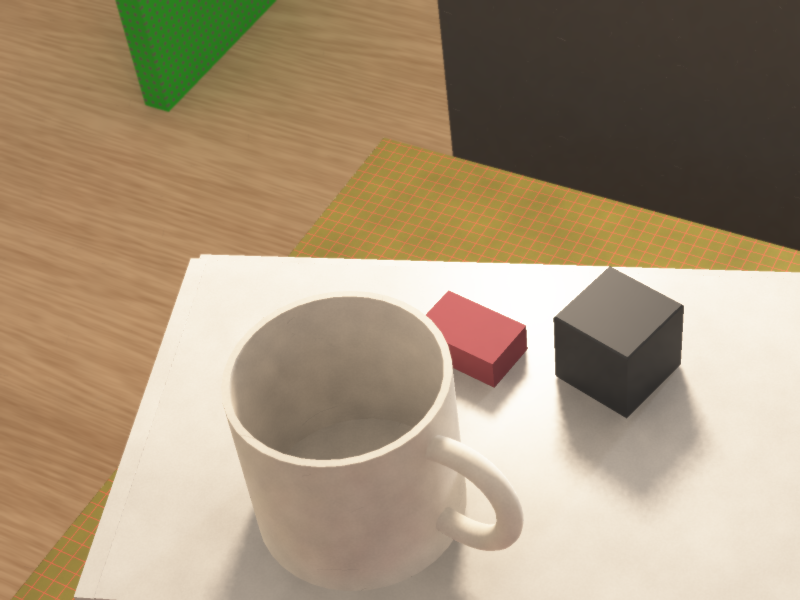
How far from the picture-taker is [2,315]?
260.7cm

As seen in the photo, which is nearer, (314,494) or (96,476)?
(314,494)

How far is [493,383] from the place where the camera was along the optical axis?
63.0 cm

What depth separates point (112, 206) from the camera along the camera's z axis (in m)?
2.785

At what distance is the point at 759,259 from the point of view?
4.418 feet

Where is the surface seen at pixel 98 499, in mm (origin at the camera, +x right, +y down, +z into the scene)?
(-255, 169, 1230)

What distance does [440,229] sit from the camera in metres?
1.419

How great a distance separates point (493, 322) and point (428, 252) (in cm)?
76.2

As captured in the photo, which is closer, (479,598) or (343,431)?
(479,598)

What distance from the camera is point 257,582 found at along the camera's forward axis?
22.61 inches

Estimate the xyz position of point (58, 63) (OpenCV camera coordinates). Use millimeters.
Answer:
(-735, -509, 3132)

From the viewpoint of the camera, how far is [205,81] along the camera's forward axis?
3.033 m

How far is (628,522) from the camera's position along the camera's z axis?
1.891 ft

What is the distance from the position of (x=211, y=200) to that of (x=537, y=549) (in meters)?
2.252

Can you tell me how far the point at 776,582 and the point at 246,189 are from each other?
7.523 ft

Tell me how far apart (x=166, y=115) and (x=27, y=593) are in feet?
6.250

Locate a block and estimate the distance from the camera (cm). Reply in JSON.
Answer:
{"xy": [479, 337], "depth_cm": 63.2}

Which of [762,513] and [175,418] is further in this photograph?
[175,418]
